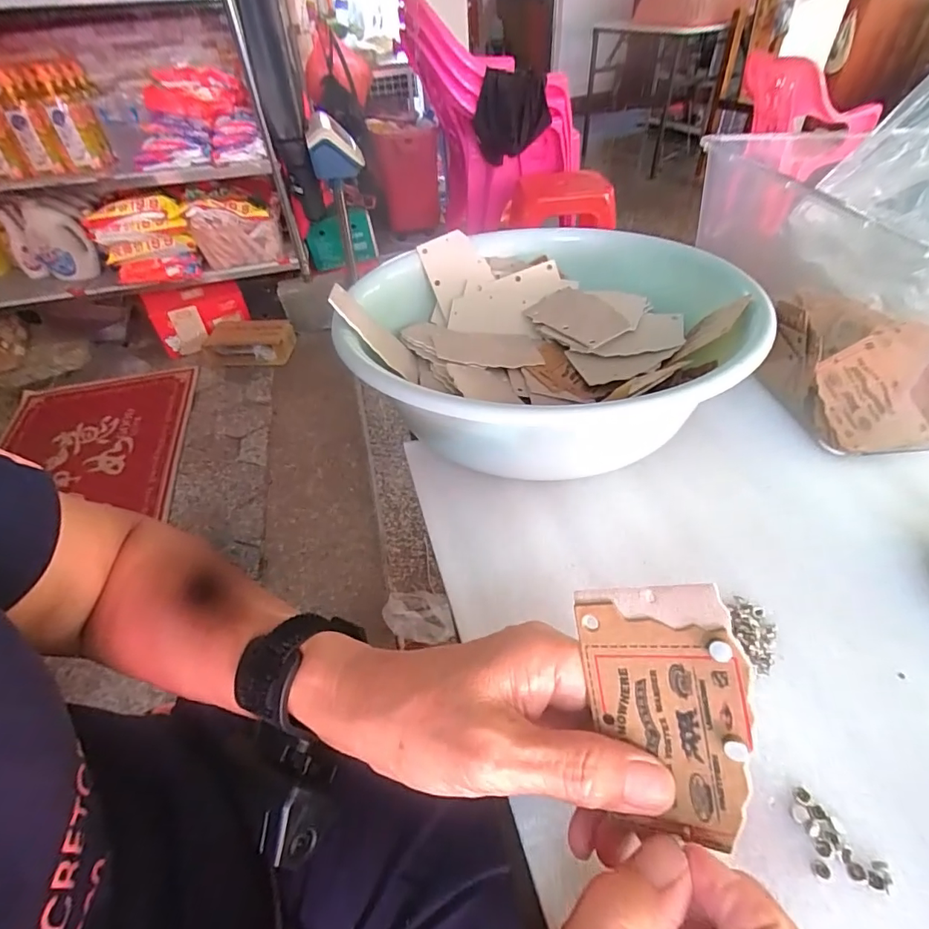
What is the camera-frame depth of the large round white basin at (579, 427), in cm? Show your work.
Edge pixels: (330, 335), (775, 335)
Actual size across the line of sight ≈ 34.7 cm
Apparent size = 775 - 330 = 445 px
Focal length ≈ 490 px
Depth = focal length · actual size / apparent size = 490 · 34.7 / 445 = 38.2 cm
